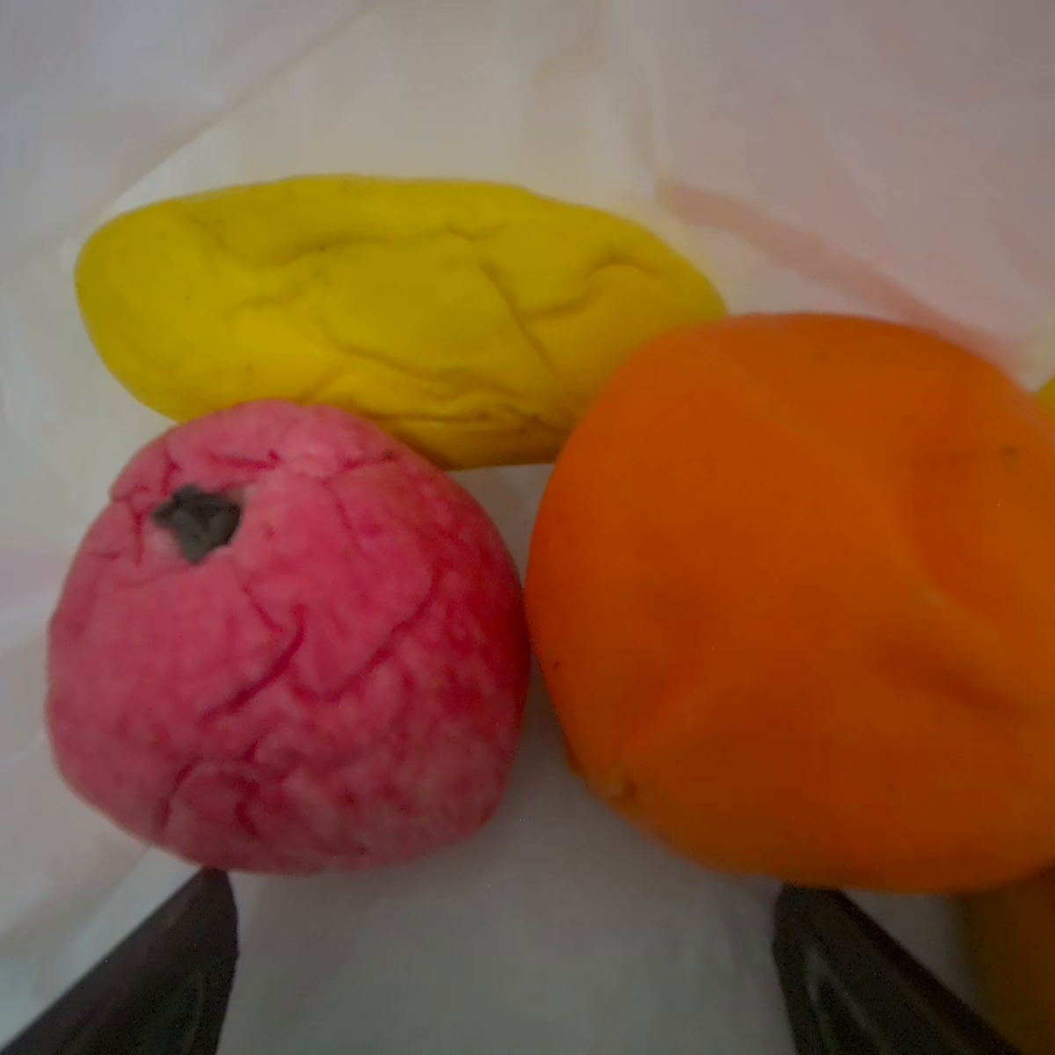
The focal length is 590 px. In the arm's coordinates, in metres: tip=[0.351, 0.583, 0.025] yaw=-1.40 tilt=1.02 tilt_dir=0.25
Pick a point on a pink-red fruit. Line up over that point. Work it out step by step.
Pink-red fruit: at (288, 649)
Where the gripper would land: (506, 901)
Gap right in the picture: about -0.020 m
Gap up in the picture: about 0.022 m
Picture right, in the arm's axes = (cos(yaw), sin(yaw)) = (cos(-1.40), sin(-1.40)) = (0.170, -0.985)
Picture up, in the arm's axes = (-sin(yaw), cos(yaw)) = (0.985, 0.170)
Move = gap right * picture right + gap up * picture up = -0.020 * (0.170, -0.985) + 0.022 * (0.985, 0.170) = (0.018, 0.023) m
New position = tip + move = (0.351, 0.583) + (0.018, 0.023) = (0.369, 0.606) m
Distance to move = sqrt(0.018^2 + 0.023^2) = 0.029 m
Already lined up (within 0.02 m)? 0.029 >= 0.02, so no
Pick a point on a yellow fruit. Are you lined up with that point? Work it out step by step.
Yellow fruit: at (398, 310)
Where the gripper would land: (506, 901)
Gap right in the picture: about -0.012 m
Gap up in the picture: about 0.083 m
Picture right, in the arm's axes = (cos(yaw), sin(yaw)) = (cos(-1.40), sin(-1.40)) = (0.170, -0.985)
Picture up, in the arm's axes = (-sin(yaw), cos(yaw)) = (0.985, 0.170)
Move = gap right * picture right + gap up * picture up = -0.012 * (0.170, -0.985) + 0.083 * (0.985, 0.170) = (0.080, 0.026) m
New position = tip + move = (0.351, 0.583) + (0.080, 0.026) = (0.431, 0.609) m
Distance to move = sqrt(0.080^2 + 0.026^2) = 0.084 m
Lined up (within 0.02 m)? 0.084 >= 0.02, so no
